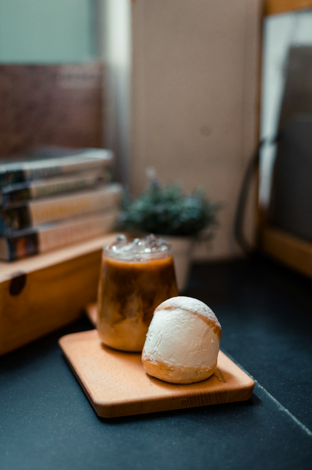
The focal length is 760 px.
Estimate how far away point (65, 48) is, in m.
1.157
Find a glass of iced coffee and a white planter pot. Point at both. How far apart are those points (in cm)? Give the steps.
Glass of iced coffee: at (133, 289), depth ≈ 76.0 cm
White planter pot: at (181, 258), depth ≈ 97.7 cm
Gap in the image plane ≈ 6.0 cm
Depth gap = 97.7 - 76.0 = 21.7 cm
Distance = sqrt(gap in the image plane^2 + depth gap^2) = sqrt(6.0^2 + 21.7^2) = 22.5 cm
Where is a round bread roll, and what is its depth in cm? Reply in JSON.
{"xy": [182, 341], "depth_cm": 69.2}
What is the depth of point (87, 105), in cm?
113.9
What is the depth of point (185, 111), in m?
1.093
